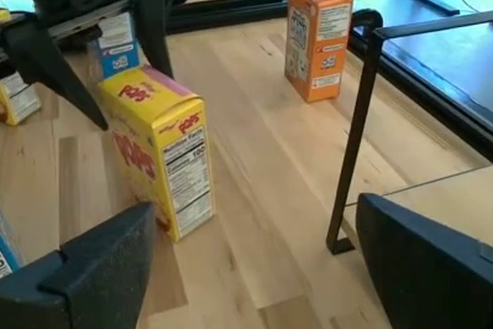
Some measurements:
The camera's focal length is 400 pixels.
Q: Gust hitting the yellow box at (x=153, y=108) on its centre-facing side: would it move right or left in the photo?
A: left
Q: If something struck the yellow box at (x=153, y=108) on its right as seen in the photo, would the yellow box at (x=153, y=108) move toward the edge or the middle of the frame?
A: the edge
